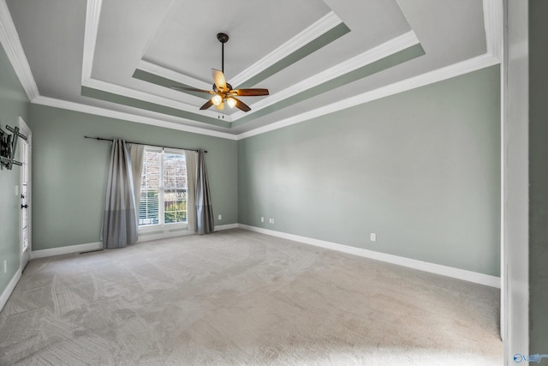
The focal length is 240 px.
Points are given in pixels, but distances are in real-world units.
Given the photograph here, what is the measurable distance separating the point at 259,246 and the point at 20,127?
12.9ft

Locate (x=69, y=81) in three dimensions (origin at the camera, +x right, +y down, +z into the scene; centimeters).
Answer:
(-298, -147, 343)

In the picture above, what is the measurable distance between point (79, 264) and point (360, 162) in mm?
4702

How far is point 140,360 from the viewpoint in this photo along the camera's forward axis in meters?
1.65

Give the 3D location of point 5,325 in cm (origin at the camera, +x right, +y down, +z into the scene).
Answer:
(-233, 123, 204)

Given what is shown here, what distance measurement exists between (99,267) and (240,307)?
8.05 ft

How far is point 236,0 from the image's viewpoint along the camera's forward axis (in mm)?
2562

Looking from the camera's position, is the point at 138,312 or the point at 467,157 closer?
the point at 138,312

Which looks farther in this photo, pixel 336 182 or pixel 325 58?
pixel 336 182

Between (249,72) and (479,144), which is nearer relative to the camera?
(479,144)

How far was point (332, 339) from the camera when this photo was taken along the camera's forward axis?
1.86 meters

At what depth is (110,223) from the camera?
4.42 m

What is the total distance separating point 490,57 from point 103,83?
18.1 ft

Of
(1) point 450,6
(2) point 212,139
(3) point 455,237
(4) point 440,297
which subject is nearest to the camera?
(1) point 450,6

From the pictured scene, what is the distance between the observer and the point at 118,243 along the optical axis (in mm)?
4477

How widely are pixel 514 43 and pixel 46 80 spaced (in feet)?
16.0

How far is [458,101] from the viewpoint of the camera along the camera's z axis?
9.95 feet

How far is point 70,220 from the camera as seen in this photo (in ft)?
13.7

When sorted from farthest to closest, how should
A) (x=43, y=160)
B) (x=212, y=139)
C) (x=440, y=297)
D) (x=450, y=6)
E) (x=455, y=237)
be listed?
(x=212, y=139) → (x=43, y=160) → (x=455, y=237) → (x=440, y=297) → (x=450, y=6)

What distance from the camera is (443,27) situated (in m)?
2.40

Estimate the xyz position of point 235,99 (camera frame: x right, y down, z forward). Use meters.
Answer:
(-0.54, -1.15, 3.27)

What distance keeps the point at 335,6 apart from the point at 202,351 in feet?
10.8

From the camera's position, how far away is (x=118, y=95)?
165 inches
